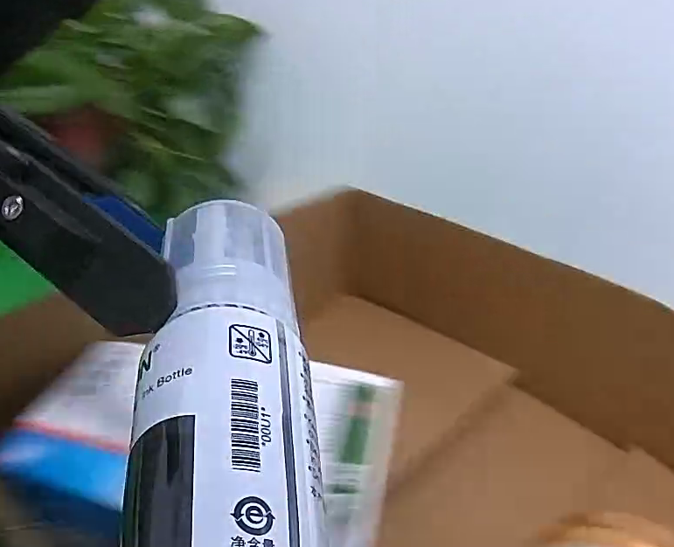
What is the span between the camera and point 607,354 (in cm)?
37.7

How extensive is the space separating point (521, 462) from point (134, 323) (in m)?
0.295

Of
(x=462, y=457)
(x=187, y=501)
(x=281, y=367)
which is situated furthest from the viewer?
(x=462, y=457)

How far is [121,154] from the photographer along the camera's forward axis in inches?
22.70

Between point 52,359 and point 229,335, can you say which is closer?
point 229,335

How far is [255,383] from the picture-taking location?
0.388ft

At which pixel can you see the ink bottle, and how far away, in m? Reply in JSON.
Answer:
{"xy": [222, 494], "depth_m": 0.094}

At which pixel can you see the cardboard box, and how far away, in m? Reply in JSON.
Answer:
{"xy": [614, 406], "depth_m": 0.376}

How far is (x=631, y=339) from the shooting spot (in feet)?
1.195

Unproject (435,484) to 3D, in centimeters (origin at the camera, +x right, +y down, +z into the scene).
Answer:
(6.5, 12.5, 31.1)

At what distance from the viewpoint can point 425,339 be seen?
449mm

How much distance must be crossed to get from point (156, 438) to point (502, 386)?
0.350 m

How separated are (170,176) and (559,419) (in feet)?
1.547

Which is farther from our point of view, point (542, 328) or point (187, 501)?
point (542, 328)

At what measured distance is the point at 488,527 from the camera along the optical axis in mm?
284

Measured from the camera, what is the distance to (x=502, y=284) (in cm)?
41.9

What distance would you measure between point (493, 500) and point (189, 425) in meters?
0.259

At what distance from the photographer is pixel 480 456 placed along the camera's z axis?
339mm

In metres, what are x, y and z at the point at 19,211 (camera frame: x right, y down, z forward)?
(-0.074, -0.018, 0.114)
